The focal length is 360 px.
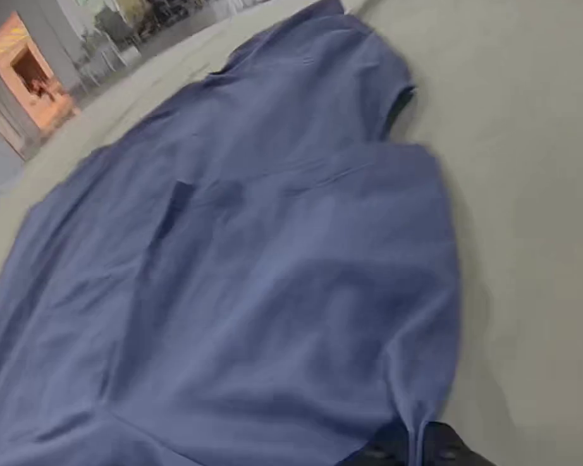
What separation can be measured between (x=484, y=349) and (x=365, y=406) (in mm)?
51

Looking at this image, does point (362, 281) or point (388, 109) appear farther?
point (388, 109)

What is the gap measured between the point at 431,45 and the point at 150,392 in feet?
1.175

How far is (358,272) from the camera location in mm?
153

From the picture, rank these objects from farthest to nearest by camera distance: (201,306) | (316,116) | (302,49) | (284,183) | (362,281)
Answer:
(302,49) > (316,116) > (284,183) > (201,306) > (362,281)

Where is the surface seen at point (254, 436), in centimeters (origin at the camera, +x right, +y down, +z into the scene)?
(-1.9, 7.9, 13.0)

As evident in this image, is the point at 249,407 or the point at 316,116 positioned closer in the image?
the point at 249,407

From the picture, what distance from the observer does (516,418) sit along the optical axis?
0.094 m

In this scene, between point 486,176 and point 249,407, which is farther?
point 486,176

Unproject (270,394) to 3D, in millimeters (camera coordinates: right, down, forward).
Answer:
(-11, 63, 135)

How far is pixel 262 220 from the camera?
0.688ft

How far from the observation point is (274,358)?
0.475ft

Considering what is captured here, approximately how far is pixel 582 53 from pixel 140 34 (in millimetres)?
7442

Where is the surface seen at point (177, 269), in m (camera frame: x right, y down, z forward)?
(-0.072, 0.020, 0.222)

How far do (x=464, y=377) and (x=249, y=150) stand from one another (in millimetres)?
225

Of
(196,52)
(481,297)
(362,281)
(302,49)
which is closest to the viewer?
(481,297)

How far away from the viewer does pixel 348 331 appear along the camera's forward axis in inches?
5.53

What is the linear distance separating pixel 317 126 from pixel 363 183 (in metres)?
0.089

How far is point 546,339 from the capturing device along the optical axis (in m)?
0.105

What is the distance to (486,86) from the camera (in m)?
0.225

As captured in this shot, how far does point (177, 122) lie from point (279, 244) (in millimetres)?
290

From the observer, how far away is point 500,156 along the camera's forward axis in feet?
0.575

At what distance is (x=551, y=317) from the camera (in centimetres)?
10.9
